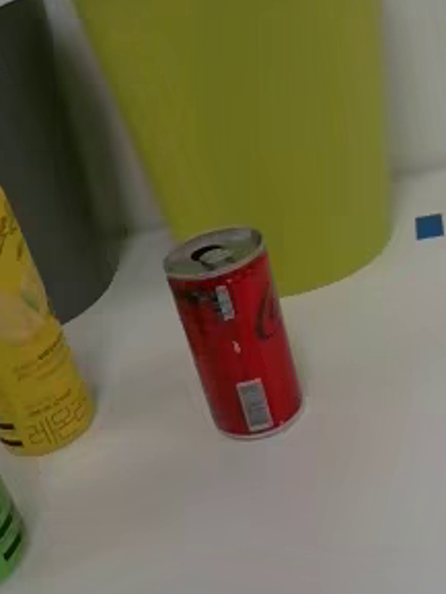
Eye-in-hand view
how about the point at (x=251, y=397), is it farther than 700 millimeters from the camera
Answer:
no
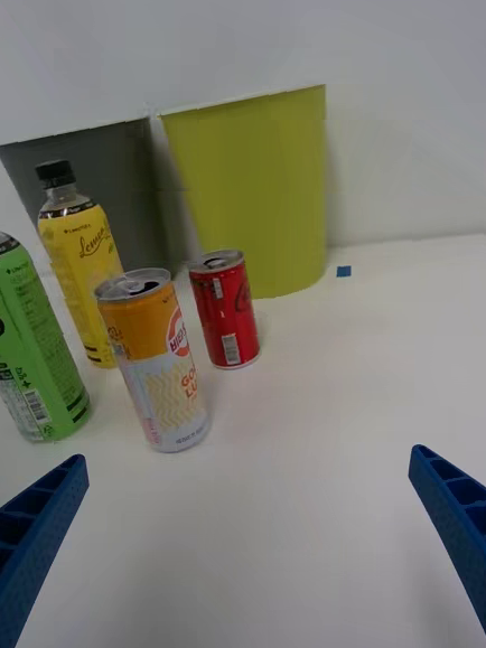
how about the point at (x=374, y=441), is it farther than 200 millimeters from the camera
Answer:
yes
